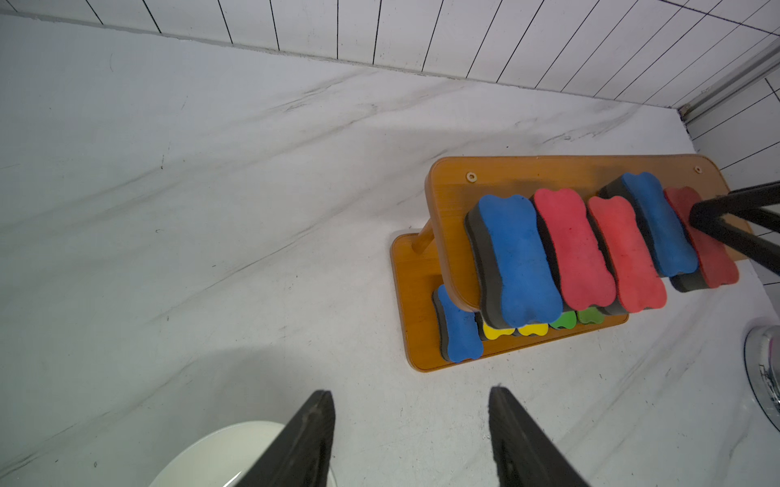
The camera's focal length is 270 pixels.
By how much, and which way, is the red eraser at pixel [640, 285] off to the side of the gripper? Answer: Right by 14.1 cm.
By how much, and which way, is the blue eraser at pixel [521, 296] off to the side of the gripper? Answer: Right by 6.0 cm.
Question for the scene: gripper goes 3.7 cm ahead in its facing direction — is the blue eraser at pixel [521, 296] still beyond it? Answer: Yes.
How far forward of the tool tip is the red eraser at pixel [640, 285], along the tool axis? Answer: 7.3 cm.
